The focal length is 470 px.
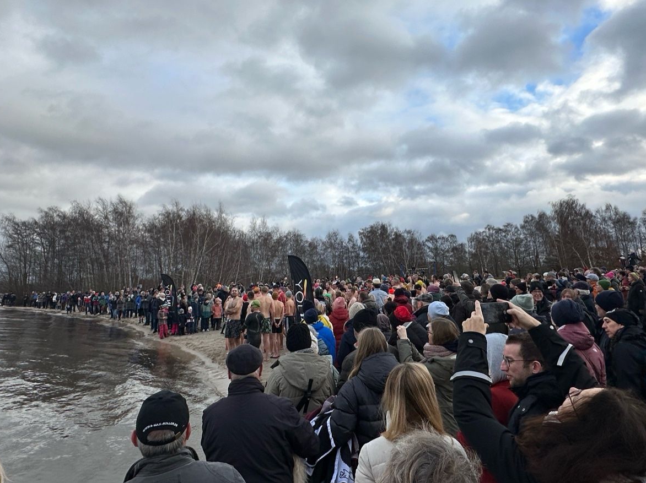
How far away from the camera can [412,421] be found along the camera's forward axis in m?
2.80

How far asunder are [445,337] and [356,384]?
3.55 ft

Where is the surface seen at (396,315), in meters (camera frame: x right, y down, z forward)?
(1.35, 1.33, 8.78)

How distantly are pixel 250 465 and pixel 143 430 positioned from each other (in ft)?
4.28

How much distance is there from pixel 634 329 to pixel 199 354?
1536 cm

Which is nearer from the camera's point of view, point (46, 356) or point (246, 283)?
point (46, 356)

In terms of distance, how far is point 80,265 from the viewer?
67298 mm

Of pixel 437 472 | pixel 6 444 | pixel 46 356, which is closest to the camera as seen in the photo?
pixel 437 472

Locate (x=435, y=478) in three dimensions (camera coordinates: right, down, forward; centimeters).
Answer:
(37, 76, 161)

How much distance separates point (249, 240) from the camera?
73.7 m

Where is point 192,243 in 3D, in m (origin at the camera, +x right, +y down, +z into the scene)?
(-14.28, 0.15, 52.73)

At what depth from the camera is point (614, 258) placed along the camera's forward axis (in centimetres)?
4590

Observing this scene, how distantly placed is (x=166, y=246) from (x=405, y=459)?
57.7m

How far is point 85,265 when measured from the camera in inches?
2637

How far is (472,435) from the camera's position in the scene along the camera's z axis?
2.33 m

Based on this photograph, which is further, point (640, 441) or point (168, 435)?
point (168, 435)

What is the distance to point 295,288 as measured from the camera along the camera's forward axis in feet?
55.0

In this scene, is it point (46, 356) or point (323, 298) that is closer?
point (323, 298)

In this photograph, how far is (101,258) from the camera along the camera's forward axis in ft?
209

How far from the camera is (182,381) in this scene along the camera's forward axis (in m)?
12.8

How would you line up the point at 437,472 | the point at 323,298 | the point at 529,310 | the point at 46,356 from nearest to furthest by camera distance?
the point at 437,472 → the point at 529,310 → the point at 323,298 → the point at 46,356

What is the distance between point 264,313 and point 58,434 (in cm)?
689

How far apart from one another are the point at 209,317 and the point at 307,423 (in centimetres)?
2145
